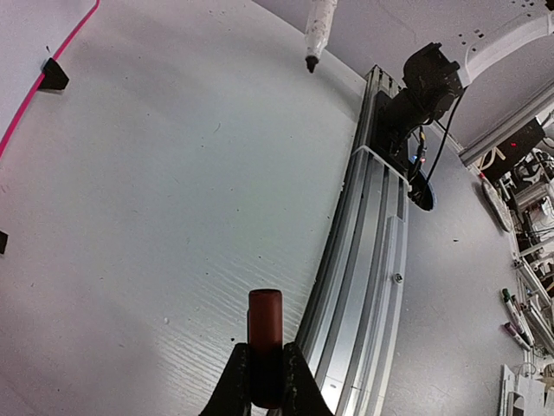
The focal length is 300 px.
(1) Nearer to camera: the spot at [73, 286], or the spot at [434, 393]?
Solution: The spot at [73, 286]
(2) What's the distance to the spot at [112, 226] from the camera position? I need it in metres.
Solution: Approx. 0.189 m
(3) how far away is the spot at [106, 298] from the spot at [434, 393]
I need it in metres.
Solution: Approx. 0.322 m
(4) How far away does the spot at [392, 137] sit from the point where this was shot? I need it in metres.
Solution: Approx. 0.419 m
